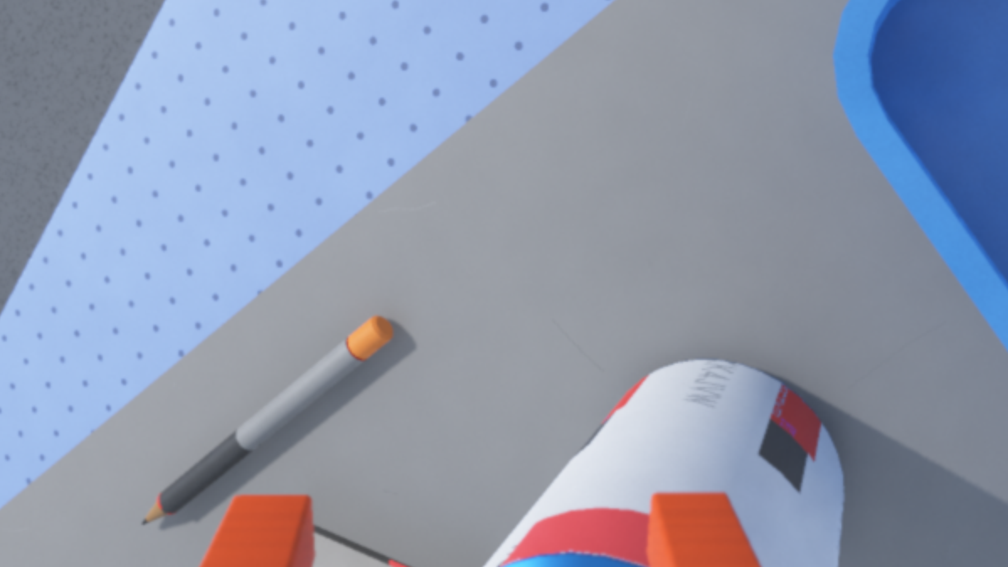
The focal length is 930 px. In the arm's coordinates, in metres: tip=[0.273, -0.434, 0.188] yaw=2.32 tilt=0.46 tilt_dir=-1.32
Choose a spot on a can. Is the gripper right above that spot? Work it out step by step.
Can: at (687, 451)
Going straight down, the gripper lands at: (702, 281)
Error right in the image ≈ 0.011 m
Error up in the image ≈ -0.021 m
Image right, in the arm's axes = (cos(yaw), sin(yaw)) = (cos(2.32), sin(2.32)) = (-0.681, 0.732)
Image up, in the arm's axes = (-sin(yaw), cos(yaw)) = (-0.732, -0.681)
Move = error right × image right + error up × image up = 0.011 × (-0.681, 0.732) + (-0.021) × (-0.732, -0.681) = (0.008, 0.022) m
Target = tip + move = (0.273, -0.434) + (0.008, 0.022) = (0.281, -0.412) m
Length of the move = √(0.008² + 0.022²) = 0.023 m
Lined up (within 0.02 m)? 0.023 ≥ 0.02, so no
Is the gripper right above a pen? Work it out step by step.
Pen: at (273, 416)
Going straight down, the gripper lands at: (702, 281)
Error right in the image ≈ -0.137 m
Error up in the image ≈ -0.056 m
Image right, in the arm's axes = (cos(yaw), sin(yaw)) = (cos(2.32), sin(2.32)) = (-0.681, 0.732)
Image up, in the arm's axes = (-sin(yaw), cos(yaw)) = (-0.732, -0.681)
Move = error right × image right + error up × image up = -0.137 × (-0.681, 0.732) + (-0.056) × (-0.732, -0.681) = (0.134, -0.062) m
Target = tip + move = (0.273, -0.434) + (0.134, -0.062) = (0.407, -0.496) m
Length of the move = √(0.134² + (-0.062)²) = 0.148 m
Lined up (within 0.02 m)? 0.148 ≥ 0.02, so no
